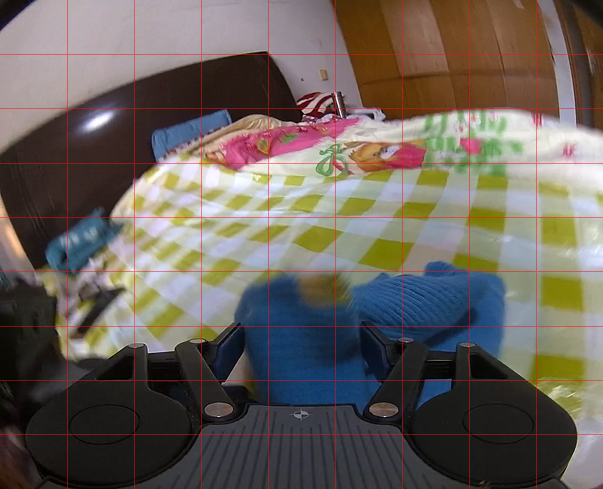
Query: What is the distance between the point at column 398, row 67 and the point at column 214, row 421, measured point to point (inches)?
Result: 95.8
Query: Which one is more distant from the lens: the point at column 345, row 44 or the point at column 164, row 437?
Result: point at column 345, row 44
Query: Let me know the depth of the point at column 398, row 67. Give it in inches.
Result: 68.6
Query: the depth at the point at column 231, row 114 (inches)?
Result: 46.8
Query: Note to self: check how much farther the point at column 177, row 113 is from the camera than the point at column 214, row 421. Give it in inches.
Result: 38.1
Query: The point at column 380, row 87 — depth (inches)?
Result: 77.1
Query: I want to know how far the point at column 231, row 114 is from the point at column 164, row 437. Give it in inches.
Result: 55.1
